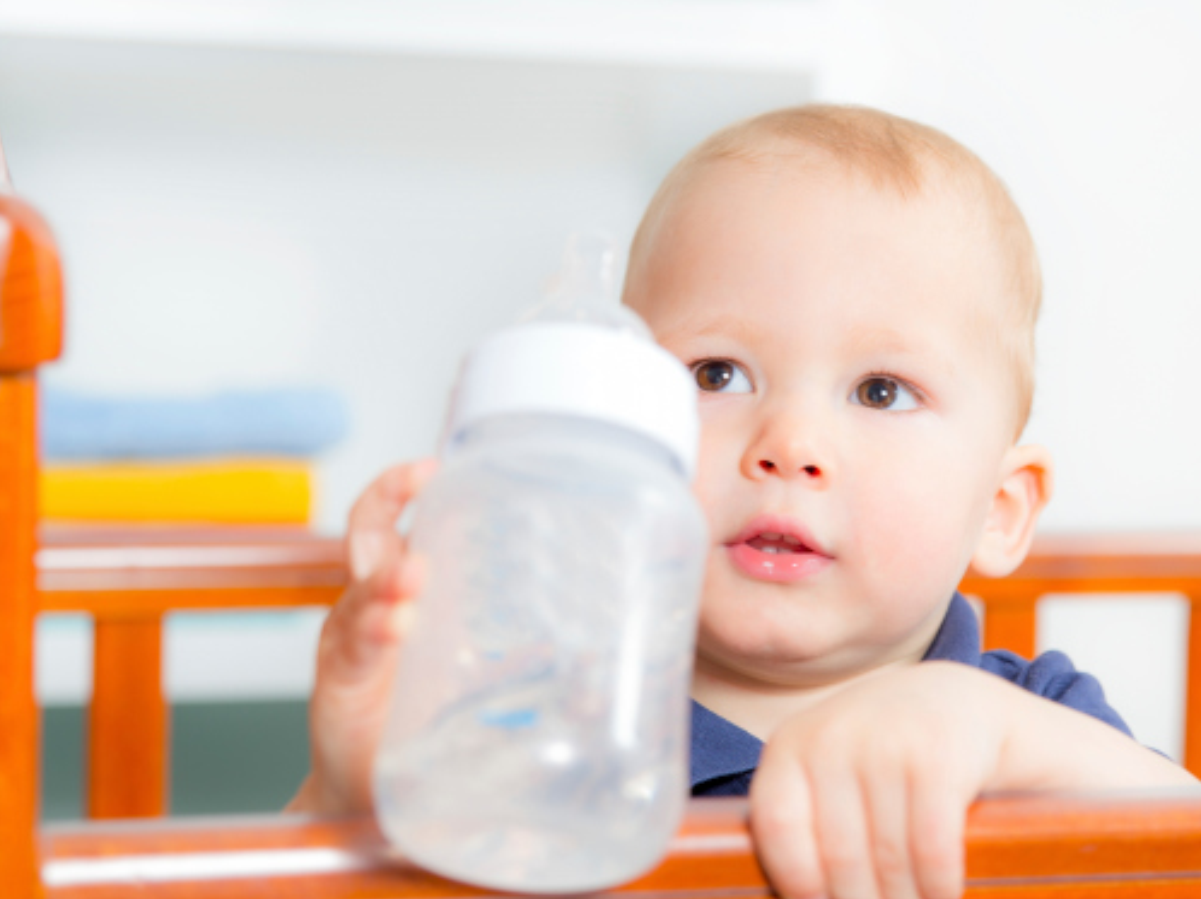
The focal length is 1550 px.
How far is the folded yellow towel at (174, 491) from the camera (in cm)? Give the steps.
Endpoints: (40, 491), (311, 491)
Actual size ~ 22.8 cm
Apparent size = 311 - 40 = 271 px
Depth = focal length * actual size / apparent size = 1550 * 22.8 / 271 = 130.4 cm
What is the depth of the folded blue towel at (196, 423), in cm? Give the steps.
Endpoints: (42, 425), (349, 421)
Actual size ~ 26.1 cm
Apparent size = sqrt((349 - 42)**2 + (425 - 421)**2) = 307 px
Depth = focal length * actual size / apparent size = 1550 * 26.1 / 307 = 131.8 cm
